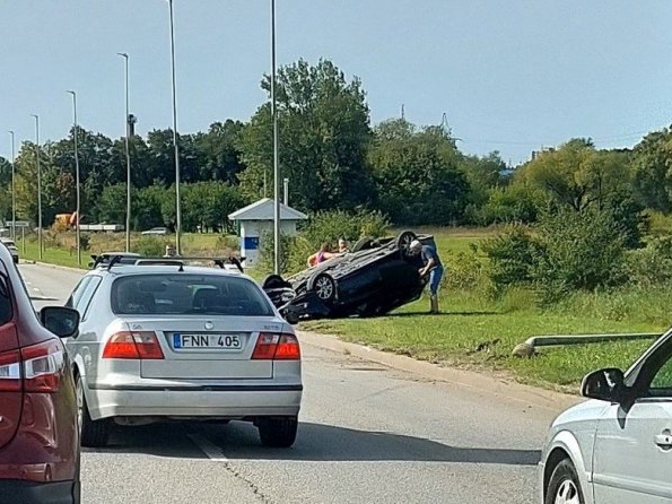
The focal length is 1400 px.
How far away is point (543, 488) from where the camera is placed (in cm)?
744

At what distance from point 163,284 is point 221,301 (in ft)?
1.79

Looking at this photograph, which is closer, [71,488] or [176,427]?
[71,488]

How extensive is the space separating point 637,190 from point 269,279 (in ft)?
122

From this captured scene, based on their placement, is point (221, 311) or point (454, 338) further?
point (454, 338)

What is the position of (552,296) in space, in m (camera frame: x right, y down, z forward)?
(5.11, 1.05, 32.96)

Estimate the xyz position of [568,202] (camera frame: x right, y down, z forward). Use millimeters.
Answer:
(6141, -1296, 36915)

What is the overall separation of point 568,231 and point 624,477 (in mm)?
28049

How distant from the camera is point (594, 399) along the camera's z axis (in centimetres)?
670

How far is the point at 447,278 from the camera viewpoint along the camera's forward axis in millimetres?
38801

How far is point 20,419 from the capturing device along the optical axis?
5.88 meters

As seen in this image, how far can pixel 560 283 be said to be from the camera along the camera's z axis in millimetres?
33235

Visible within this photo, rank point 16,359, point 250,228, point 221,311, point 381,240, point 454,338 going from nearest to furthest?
point 16,359 → point 221,311 → point 454,338 → point 381,240 → point 250,228

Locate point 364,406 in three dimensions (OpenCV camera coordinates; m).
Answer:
(0.31, 1.69, 15.37)

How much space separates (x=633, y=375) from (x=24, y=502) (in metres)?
2.83

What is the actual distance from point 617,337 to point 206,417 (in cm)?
1071

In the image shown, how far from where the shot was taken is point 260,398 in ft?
36.8

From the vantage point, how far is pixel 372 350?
22148 millimetres

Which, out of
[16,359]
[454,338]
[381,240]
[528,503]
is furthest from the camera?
[381,240]

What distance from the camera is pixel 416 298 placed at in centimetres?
3002

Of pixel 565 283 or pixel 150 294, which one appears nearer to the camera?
pixel 150 294

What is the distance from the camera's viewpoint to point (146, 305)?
11.6 m

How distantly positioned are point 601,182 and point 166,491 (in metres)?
66.5
